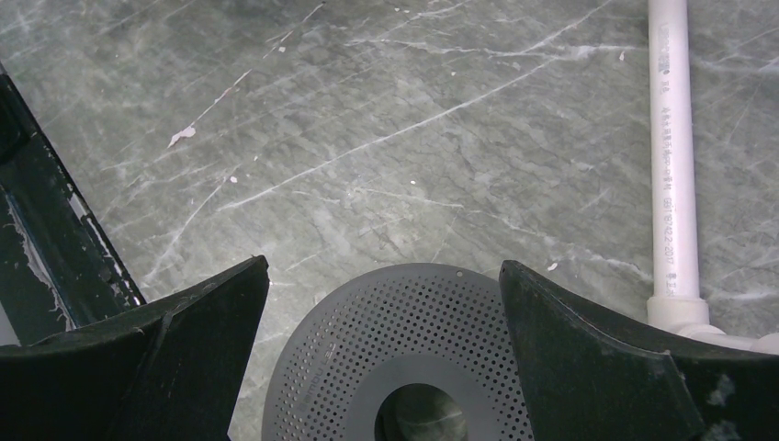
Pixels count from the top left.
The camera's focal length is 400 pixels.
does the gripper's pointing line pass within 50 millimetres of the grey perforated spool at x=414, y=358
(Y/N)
N

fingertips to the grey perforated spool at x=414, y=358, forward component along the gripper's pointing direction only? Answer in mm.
8

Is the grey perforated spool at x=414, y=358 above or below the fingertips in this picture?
below

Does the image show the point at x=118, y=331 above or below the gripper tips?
below

